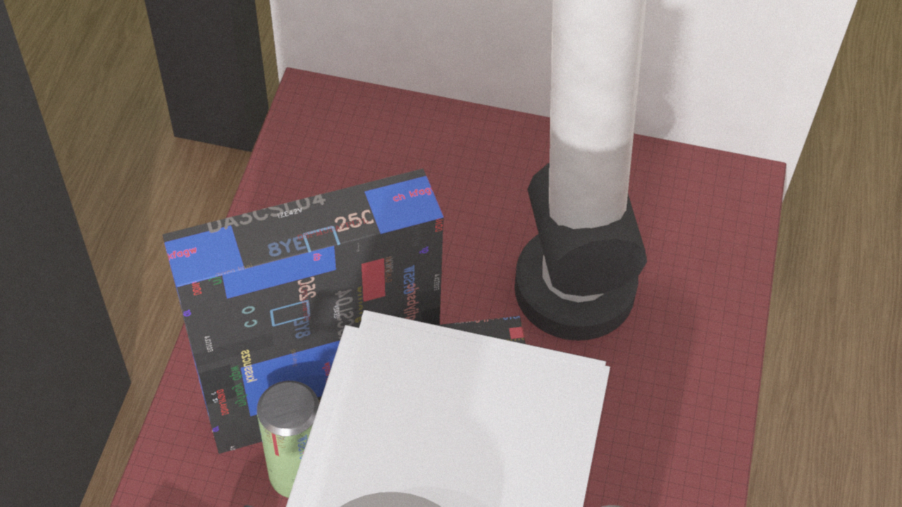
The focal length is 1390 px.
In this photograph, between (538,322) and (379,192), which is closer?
(379,192)

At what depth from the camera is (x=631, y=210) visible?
1.300 metres

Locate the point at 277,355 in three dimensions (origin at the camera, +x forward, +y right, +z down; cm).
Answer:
(119.4, -14.8, 8.8)

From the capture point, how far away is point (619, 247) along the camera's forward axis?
1.268 m

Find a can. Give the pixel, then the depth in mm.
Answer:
(285,429), 1168 mm

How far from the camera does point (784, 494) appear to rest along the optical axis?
2.289 m

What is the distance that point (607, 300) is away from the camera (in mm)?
1367

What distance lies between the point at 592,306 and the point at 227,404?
369 millimetres

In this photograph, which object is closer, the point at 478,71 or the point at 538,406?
the point at 538,406

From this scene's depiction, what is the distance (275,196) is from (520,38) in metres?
0.307

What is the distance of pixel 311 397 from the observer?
1.185 metres

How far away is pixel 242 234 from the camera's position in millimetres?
1093

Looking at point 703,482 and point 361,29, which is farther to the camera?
point 361,29

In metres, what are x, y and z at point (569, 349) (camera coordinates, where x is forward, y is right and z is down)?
(1.374, 0.117, 0.095)

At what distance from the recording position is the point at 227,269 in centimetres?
107.4

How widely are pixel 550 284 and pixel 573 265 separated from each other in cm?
8.9

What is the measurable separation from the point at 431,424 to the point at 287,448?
0.282 m

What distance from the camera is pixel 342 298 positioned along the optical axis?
1154 mm
